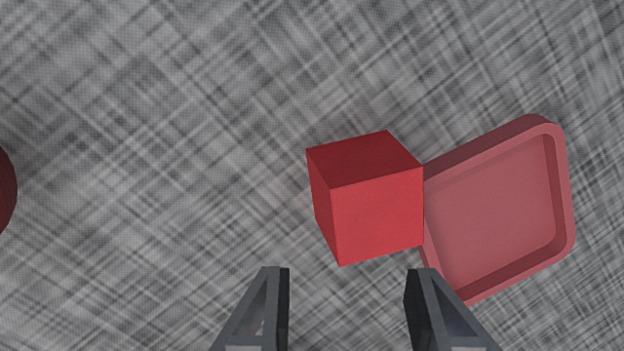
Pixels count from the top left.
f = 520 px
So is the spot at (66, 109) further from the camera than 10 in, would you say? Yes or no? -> no
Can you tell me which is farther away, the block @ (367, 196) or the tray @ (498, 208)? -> I think the tray.
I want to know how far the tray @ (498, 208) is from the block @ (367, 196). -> Estimated: 4.6 in.
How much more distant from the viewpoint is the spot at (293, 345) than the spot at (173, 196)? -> Roughly 2.7 in.
